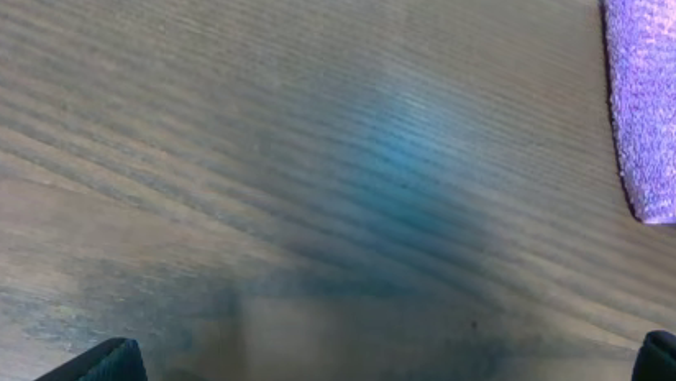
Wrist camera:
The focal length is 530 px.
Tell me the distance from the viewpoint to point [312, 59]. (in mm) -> 222 mm.
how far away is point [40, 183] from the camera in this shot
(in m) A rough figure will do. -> 0.18 m.
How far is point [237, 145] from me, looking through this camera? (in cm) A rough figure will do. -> 20 cm.
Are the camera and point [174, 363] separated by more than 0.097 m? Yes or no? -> Yes.
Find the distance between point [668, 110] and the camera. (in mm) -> 235 mm.
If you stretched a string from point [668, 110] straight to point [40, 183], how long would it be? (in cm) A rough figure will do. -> 26 cm.
